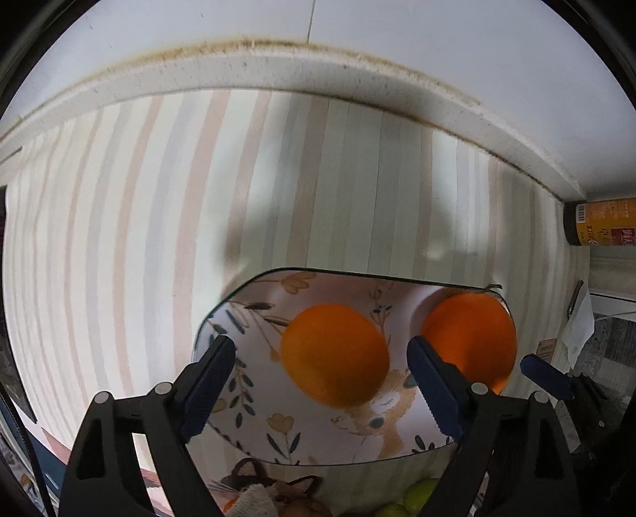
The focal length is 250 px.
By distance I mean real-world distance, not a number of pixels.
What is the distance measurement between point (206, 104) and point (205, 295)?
0.500 ft

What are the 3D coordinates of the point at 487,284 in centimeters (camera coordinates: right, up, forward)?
(16.2, -1.3, 19.4)

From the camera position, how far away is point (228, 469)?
0.171 metres

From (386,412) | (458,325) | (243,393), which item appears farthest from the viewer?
(386,412)

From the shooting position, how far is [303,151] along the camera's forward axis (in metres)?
0.163

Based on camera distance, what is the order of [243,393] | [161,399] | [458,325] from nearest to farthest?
[161,399] → [458,325] → [243,393]

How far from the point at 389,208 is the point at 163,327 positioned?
0.642 feet

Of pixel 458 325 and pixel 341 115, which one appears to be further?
pixel 341 115

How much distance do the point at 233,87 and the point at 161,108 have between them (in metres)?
0.066

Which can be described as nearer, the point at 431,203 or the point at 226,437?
the point at 226,437

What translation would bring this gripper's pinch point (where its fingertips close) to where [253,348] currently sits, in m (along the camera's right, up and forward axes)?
(-0.045, -0.019, 0.027)

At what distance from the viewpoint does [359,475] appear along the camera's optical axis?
7.52 inches

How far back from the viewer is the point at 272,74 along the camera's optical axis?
137mm

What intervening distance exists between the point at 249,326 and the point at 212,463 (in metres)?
0.165

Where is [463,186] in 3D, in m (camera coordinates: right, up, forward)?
(0.130, 0.076, 0.184)

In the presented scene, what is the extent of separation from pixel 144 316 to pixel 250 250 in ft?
0.338

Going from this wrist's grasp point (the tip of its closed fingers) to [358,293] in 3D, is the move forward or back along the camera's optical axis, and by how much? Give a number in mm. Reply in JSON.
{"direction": "forward", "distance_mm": 25}

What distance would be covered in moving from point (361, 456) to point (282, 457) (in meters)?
0.066

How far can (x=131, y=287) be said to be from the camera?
150 mm

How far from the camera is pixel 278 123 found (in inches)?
6.24

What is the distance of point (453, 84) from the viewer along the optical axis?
0.415 ft

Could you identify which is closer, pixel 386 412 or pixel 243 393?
pixel 243 393

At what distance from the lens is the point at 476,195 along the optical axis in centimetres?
18.6

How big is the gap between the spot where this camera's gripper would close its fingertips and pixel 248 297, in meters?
0.048

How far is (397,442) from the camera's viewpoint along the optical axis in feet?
0.562

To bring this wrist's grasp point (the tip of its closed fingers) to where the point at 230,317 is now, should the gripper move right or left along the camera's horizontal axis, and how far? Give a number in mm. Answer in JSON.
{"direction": "left", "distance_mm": 55}

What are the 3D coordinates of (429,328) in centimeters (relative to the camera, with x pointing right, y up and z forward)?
(7.1, -3.8, 14.4)
